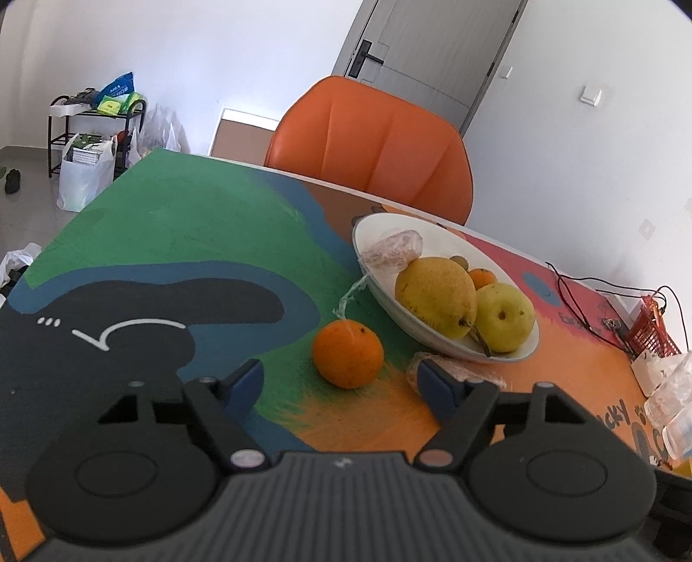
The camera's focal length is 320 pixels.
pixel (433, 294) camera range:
8.3 in
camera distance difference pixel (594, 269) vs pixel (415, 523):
31.5 in
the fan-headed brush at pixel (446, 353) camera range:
not found
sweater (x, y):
not in this picture
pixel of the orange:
(348, 353)
